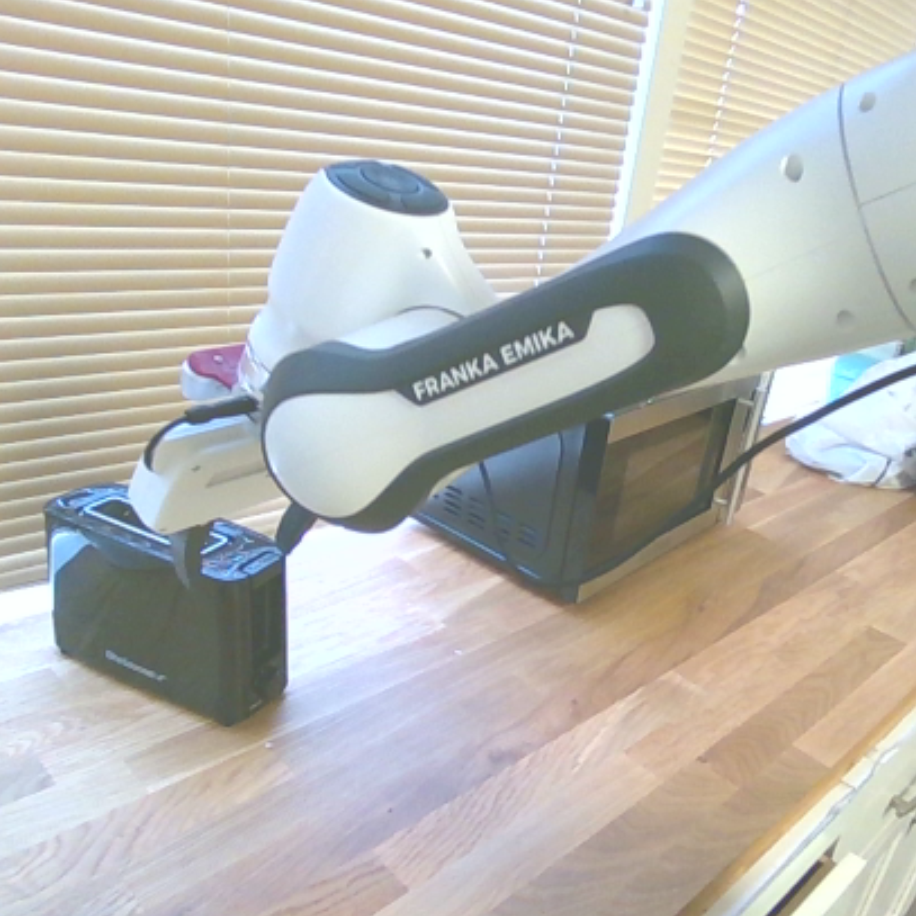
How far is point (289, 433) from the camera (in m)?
0.429
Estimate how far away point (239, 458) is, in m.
0.566
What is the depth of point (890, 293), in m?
0.355
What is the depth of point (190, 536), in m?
0.617
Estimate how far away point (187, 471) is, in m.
0.540
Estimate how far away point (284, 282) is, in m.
0.503
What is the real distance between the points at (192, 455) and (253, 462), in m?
0.055
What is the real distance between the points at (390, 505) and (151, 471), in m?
0.201
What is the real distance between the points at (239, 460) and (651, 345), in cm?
31.8
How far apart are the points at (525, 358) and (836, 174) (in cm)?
14.1
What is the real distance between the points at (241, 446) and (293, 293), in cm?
11.1
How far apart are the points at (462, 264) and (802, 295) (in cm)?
21.1
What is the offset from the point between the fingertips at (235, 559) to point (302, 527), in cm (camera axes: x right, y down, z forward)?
4.9, -2.5, 1.2
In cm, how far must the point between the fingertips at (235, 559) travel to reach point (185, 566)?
5.8
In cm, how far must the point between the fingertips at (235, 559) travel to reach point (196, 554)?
6.8
